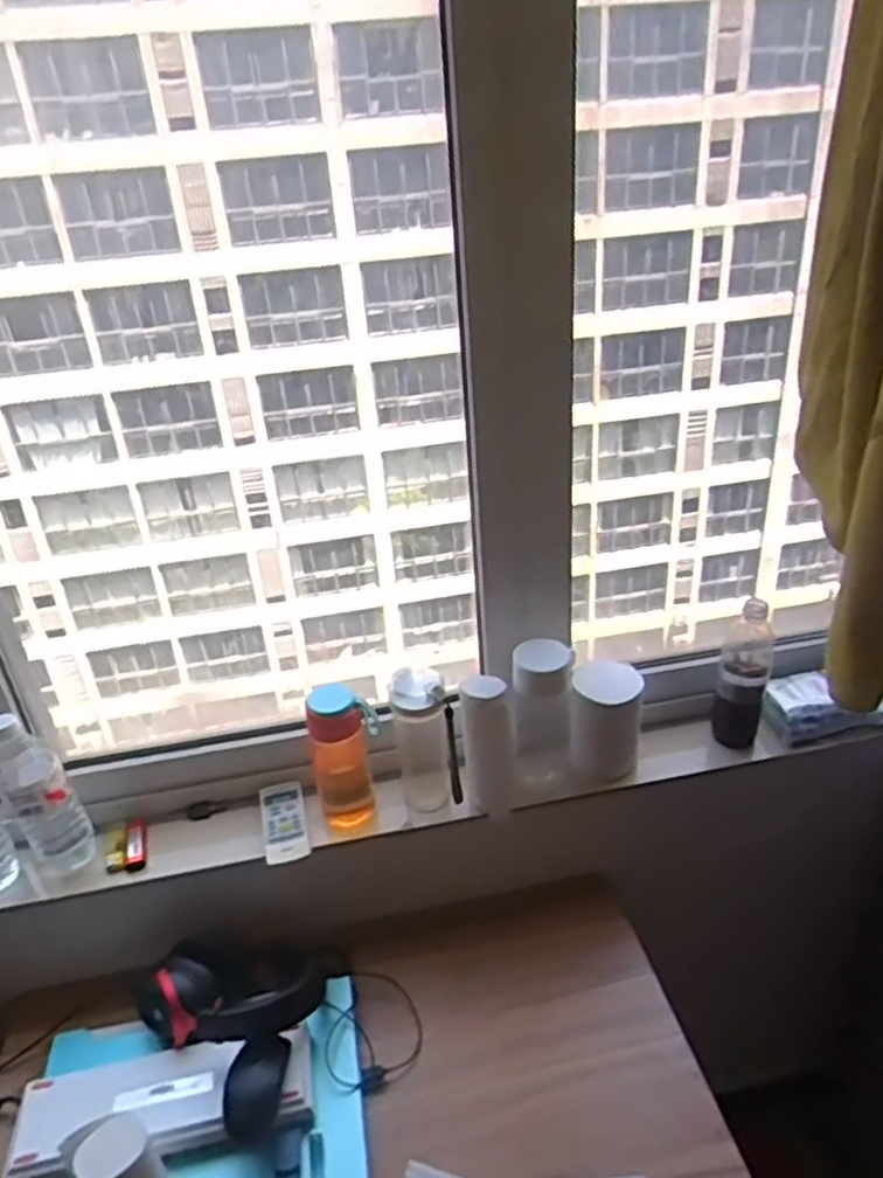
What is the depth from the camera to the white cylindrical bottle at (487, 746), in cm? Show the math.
Edge pixels: (484, 675), (494, 816)
Actual span across the view ≈ 18.4 cm
Apparent span = sqrt((494 - 484)^2 + (816 - 675)^2) = 141 px
Focal length ≈ 800 px
Distance from the camera = focal length * actual span / apparent span = 800 * 18.4 / 141 = 104.4 cm
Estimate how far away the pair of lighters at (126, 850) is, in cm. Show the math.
Edge pixels: (130, 821), (130, 873)
Actual span across the view ≈ 6.8 cm
Apparent span = 873 - 821 = 52 px
Distance from the camera = focal length * actual span / apparent span = 800 * 6.8 / 52 = 104.6 cm
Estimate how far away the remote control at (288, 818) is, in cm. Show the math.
Edge pixels: (276, 784), (288, 863)
Actual span across the view ≈ 10.5 cm
Apparent span = sqrt((288 - 276)^2 + (863 - 784)^2) = 80 px
Distance from the camera = focal length * actual span / apparent span = 800 * 10.5 / 80 = 105.0 cm
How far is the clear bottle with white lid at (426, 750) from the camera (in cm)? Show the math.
Edge pixels: (421, 669), (429, 814)
Actual span across the view ≈ 18.7 cm
Apparent span = sqrt((429 - 421)^2 + (814 - 669)^2) = 145 px
Distance from the camera = focal length * actual span / apparent span = 800 * 18.7 / 145 = 103.2 cm
